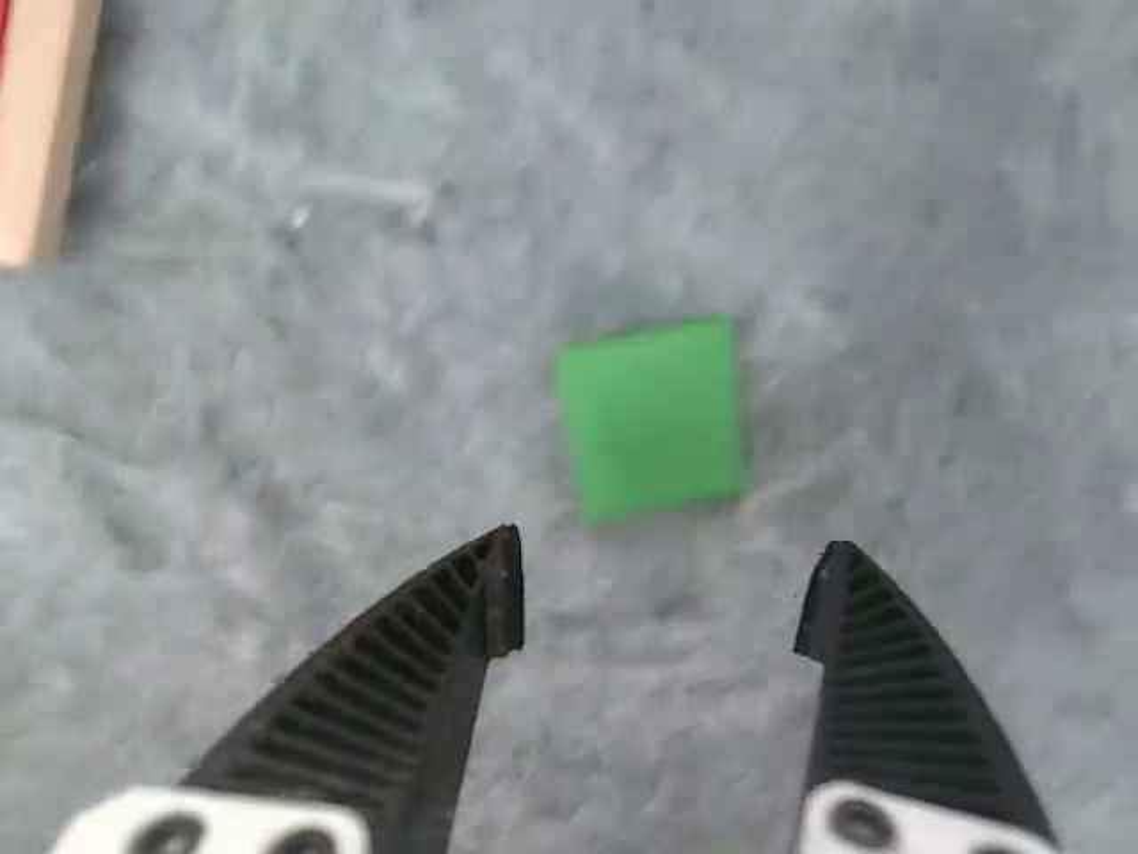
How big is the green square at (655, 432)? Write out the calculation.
Actual size ≈ 3.8 cm
Edges: (639, 331), (669, 510)
Size in pixels = √((669 - 639)² + (510 - 331)²) = 181 px
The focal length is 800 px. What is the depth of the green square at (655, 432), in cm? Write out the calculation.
Depth = focal length × actual size / size in pixels = 800 × 3.8 / 181 = 16.8 cm
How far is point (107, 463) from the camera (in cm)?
15.7
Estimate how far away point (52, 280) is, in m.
0.15
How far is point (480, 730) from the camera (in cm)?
18.3
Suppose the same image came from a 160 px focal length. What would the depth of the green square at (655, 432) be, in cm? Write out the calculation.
Depth = focal length × actual size / size in pixels = 160 × 3.8 / 181 = 3.4 cm
